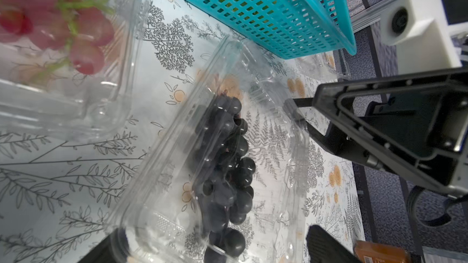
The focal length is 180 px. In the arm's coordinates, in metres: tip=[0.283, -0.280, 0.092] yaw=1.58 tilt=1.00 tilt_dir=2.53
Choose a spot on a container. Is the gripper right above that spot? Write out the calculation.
Container: pixel (164, 215)
Going straight down, the gripper lands at: (153, 217)
Offset right in the picture ≈ 0.009 m
Offset up in the picture ≈ 0.001 m
Picture right, in the arm's axes = (cos(yaw), sin(yaw)) = (cos(1.58), sin(1.58)) = (-0.009, 1.000)
Picture up, in the arm's axes = (-sin(yaw), cos(yaw)) = (-1.000, -0.009)
Move = offset right × picture right + offset up × picture up = 0.009 × (-0.009, 1.000) + 0.001 × (-1.000, -0.009) = (-0.001, 0.009) m
New position = tip + move = (0.283, -0.280) + (-0.001, 0.009) = (0.282, -0.271) m
Length of the move = √((-0.001)² + 0.009²) = 0.009 m
Lined up (within 0.02 m)? 0.009 < 0.02, so yes
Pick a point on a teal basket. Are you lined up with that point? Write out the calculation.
Teal basket: pixel (284, 6)
Going straight down, the gripper lands at: (153, 217)
Offset right in the picture ≈ 0.094 m
Offset up in the picture ≈ 0.202 m
Picture right, in the arm's axes = (cos(yaw), sin(yaw)) = (cos(1.58), sin(1.58)) = (-0.009, 1.000)
Picture up, in the arm's axes = (-sin(yaw), cos(yaw)) = (-1.000, -0.009)
Move = offset right × picture right + offset up × picture up = 0.094 × (-0.009, 1.000) + 0.202 × (-1.000, -0.009) = (-0.203, 0.092) m
New position = tip + move = (0.283, -0.280) + (-0.203, 0.092) = (0.080, -0.188) m
Length of the move = √((-0.203)² + 0.092²) = 0.223 m
Lined up (within 0.02 m)? 0.223 ≥ 0.02, so no
